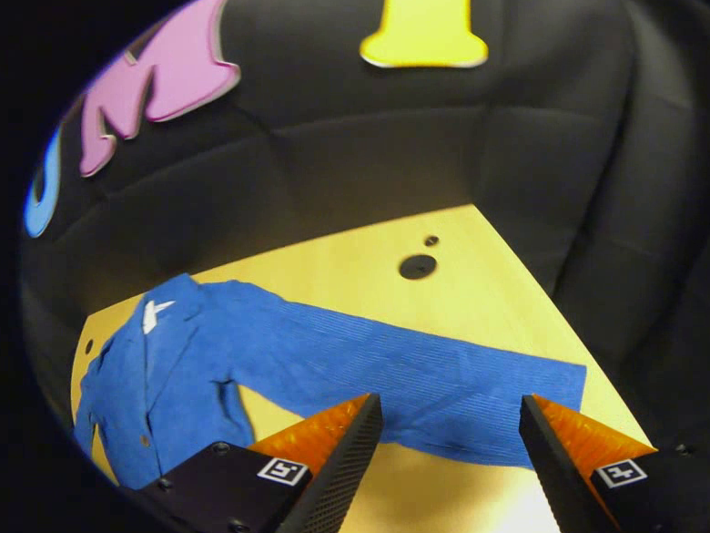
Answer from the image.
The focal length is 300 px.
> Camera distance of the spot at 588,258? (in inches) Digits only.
19.1
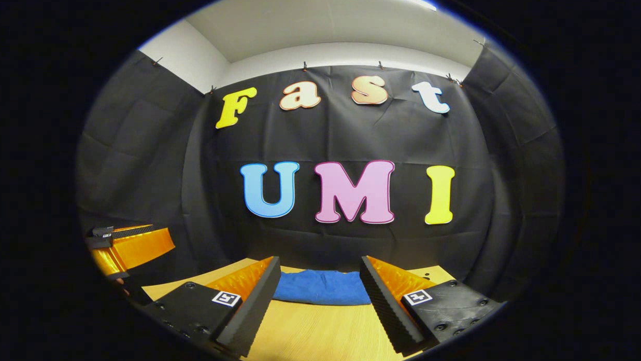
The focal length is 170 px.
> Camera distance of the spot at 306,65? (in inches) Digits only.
34.3
